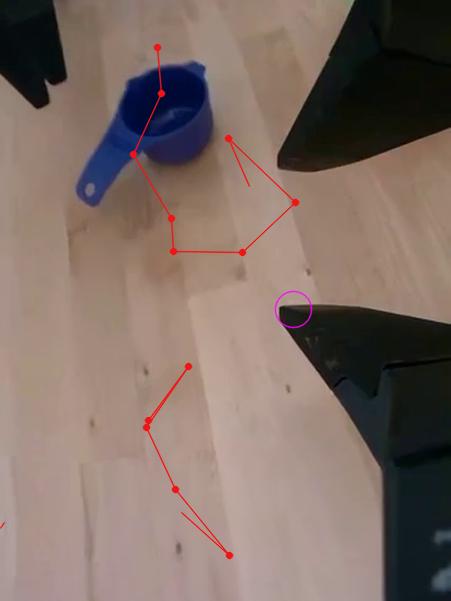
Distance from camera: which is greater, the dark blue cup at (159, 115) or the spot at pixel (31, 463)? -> The dark blue cup at (159, 115).
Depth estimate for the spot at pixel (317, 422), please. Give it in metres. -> About 0.269m.
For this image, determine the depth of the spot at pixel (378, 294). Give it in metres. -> About 0.286m.
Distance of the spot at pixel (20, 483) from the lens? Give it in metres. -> About 0.292m.
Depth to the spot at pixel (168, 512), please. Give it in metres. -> About 0.270m.
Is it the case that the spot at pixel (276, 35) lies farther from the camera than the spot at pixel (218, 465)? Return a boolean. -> True
